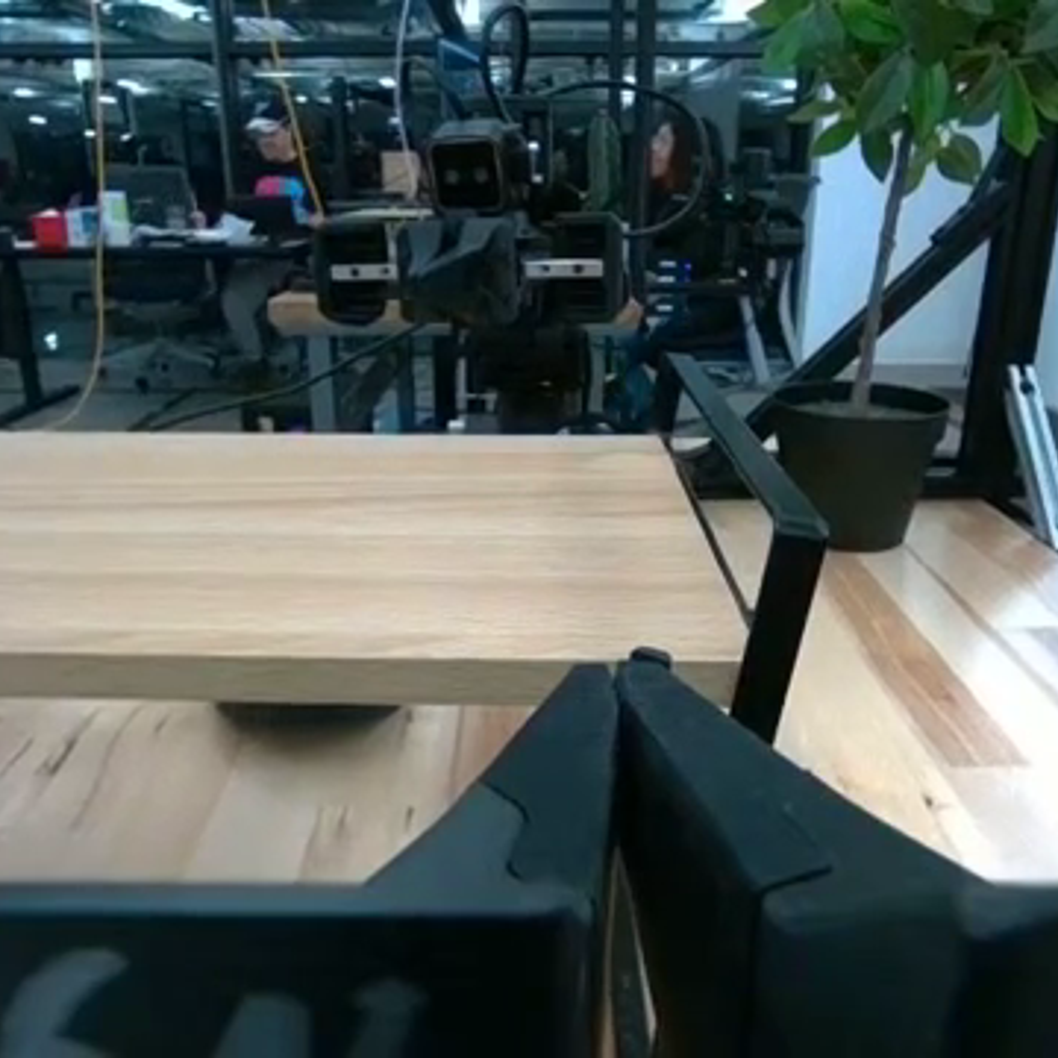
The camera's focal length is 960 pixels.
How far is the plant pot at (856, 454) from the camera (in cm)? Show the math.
Actual size ≈ 9.7 cm
Opposite edges: (862, 412), (862, 551)
Size in the image = 551 - 412 = 139 px
Depth = focal length · actual size / size in the image = 960 · 9.7 / 139 = 67.0 cm
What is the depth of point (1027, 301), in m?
0.695
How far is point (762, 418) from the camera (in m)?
0.701
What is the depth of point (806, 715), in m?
0.449
